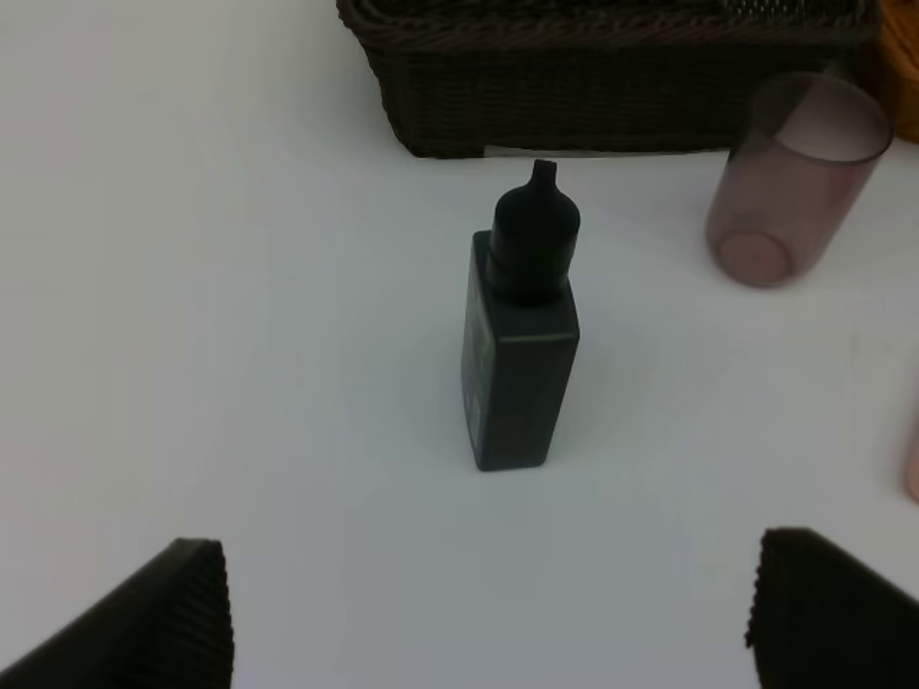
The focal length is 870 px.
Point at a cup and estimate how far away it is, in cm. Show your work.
Position in the image: (797, 178)
Edge pixels: (736, 146), (845, 214)
Size in the image = √((845 - 736)² + (214 - 146)²) = 128 px
True size ≈ 6.5 cm
Distance from the camera = focal length · true size / size in the image = 870 · 6.5 / 128 = 44.2 cm
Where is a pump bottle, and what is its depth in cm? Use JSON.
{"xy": [520, 352], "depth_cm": 33.3}
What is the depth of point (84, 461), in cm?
40.3
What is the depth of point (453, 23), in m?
0.44
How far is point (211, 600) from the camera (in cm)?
11.4
